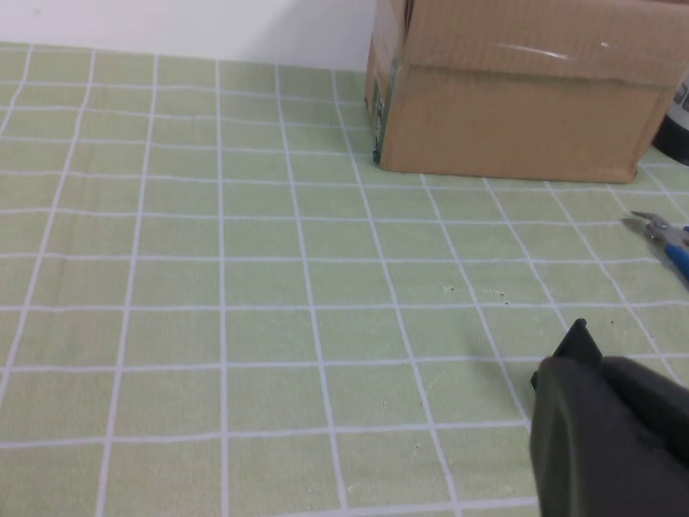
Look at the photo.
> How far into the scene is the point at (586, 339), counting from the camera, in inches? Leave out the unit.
12.0
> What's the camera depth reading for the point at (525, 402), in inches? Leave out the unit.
13.3
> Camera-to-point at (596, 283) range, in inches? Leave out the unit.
16.3
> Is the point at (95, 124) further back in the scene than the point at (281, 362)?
Yes
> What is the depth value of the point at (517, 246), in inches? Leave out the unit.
17.1
